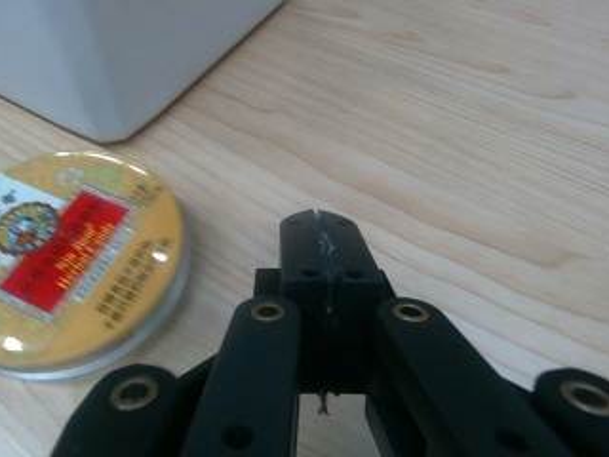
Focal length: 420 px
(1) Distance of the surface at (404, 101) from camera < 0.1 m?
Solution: no
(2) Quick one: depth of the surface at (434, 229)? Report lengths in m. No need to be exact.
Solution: Estimated at 0.16 m.
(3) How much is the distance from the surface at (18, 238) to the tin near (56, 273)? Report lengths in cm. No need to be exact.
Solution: Estimated: 2 cm.
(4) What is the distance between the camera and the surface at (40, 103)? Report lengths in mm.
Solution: Estimated at 150 mm.
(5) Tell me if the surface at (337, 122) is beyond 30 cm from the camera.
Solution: no
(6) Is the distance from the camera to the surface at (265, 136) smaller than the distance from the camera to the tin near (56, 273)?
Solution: no
